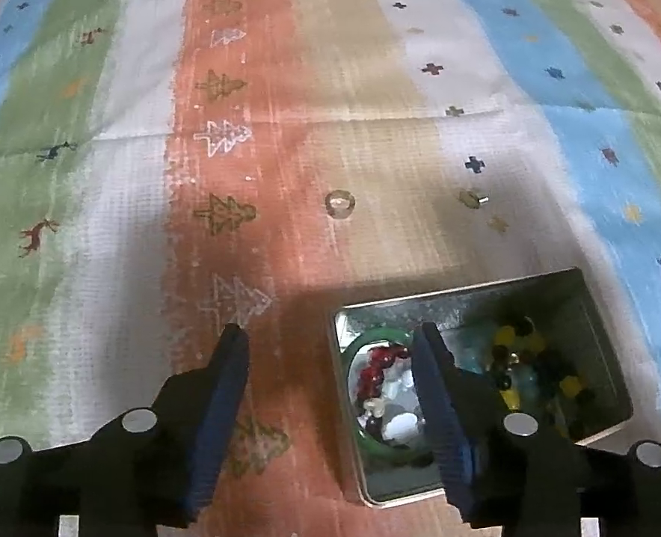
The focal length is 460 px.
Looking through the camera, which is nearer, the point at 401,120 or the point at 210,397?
the point at 210,397

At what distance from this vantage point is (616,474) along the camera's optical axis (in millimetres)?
65

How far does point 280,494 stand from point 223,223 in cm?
16.9

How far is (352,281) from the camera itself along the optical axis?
0.283 metres

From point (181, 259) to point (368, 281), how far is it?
0.383ft

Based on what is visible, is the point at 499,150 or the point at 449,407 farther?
the point at 499,150

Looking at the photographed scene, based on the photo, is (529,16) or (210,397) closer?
(210,397)

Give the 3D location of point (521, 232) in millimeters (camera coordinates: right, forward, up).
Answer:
(137, 310, 24)

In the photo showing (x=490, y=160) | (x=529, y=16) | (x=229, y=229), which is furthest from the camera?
(x=529, y=16)

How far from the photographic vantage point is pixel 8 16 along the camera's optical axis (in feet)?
1.321

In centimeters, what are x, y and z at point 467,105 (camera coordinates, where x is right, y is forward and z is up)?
(11.8, 36.4, 13.8)

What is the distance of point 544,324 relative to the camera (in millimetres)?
255

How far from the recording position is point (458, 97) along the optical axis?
36.8cm

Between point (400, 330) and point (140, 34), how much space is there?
370mm

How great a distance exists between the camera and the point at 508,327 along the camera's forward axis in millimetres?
261

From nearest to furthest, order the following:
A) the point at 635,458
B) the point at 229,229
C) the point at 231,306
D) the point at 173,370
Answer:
the point at 635,458
the point at 173,370
the point at 231,306
the point at 229,229

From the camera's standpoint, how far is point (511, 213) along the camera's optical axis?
31.7 cm

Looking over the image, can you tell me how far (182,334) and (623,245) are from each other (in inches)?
12.72

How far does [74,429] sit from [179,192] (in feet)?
0.556

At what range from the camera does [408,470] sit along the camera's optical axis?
0.229 meters

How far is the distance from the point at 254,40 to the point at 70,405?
1.119 feet

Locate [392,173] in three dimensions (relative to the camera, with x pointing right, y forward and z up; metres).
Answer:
(0.045, 0.326, 0.069)

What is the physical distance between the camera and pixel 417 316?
23.3 cm
